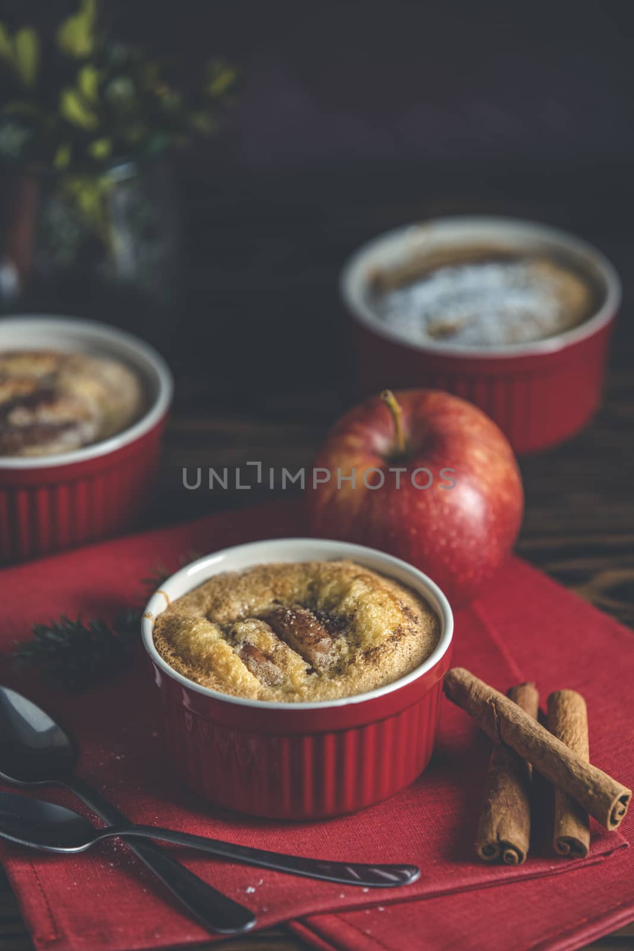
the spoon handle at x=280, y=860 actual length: 0.09 m.
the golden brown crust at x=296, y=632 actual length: 0.09 m.
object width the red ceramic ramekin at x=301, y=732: 0.08 m.
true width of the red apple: 0.07 m.
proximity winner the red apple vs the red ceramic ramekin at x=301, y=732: The red ceramic ramekin.
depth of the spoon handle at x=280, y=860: 0.51 m.
